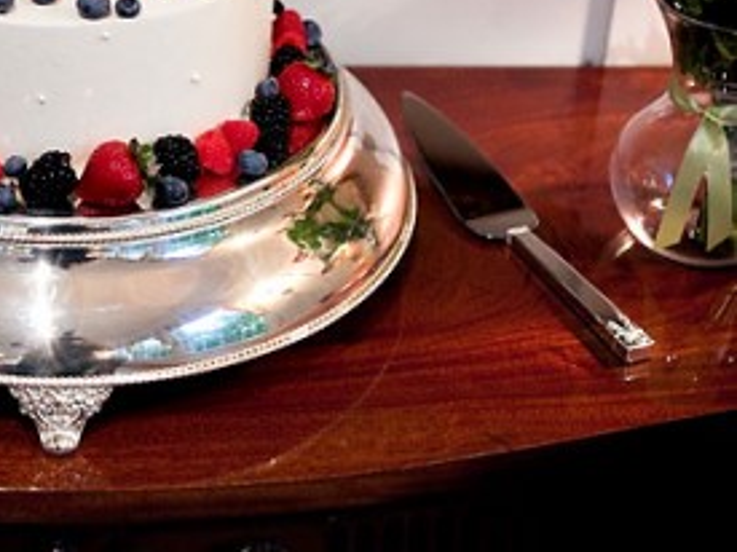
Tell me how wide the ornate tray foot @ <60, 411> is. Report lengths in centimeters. Around 5 cm, I'd say.
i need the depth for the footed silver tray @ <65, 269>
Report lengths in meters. 1.31 m from the camera.
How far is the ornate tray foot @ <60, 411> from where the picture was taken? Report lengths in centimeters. It's roughly 130 cm from the lens.
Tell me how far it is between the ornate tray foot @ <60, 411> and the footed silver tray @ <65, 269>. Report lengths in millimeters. Around 77 mm.
